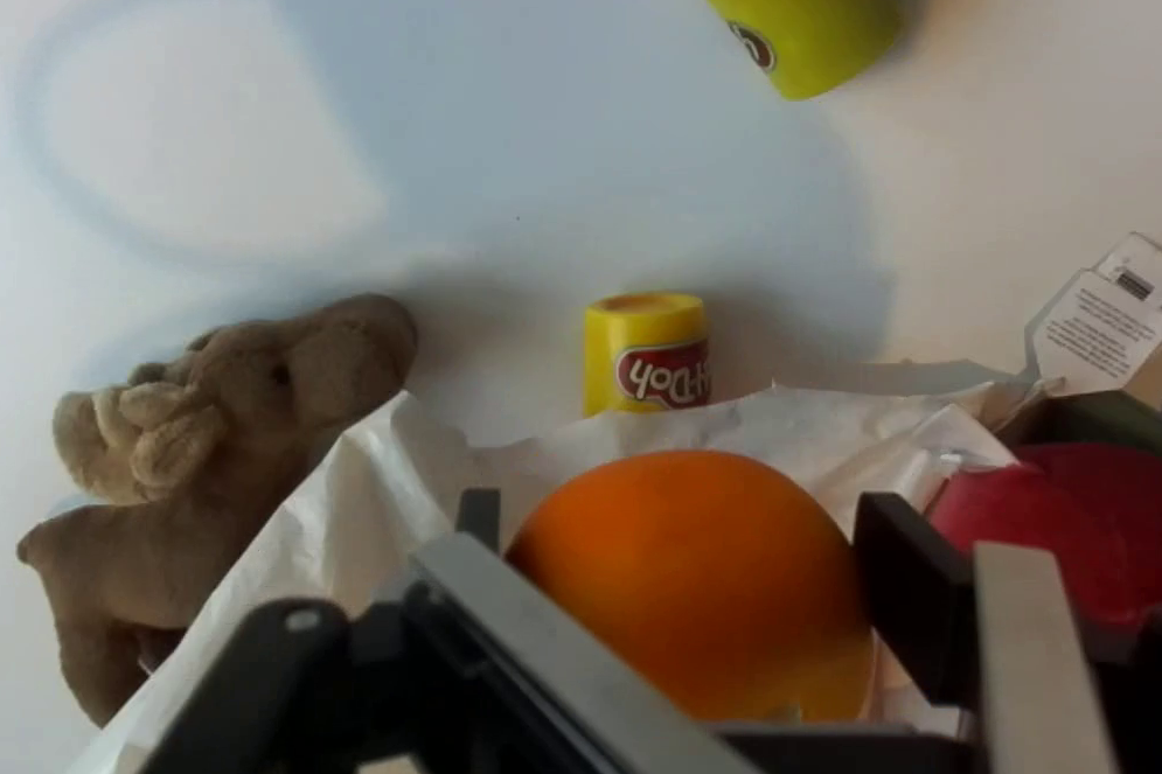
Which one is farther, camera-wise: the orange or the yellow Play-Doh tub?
From the camera's viewpoint, the farther of the orange and the yellow Play-Doh tub is the yellow Play-Doh tub.
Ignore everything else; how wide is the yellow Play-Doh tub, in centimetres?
Width-wise, the yellow Play-Doh tub comes in at 3.9 centimetres.
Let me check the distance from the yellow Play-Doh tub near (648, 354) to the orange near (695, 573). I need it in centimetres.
Going straight from the yellow Play-Doh tub to the orange covers 13.1 centimetres.
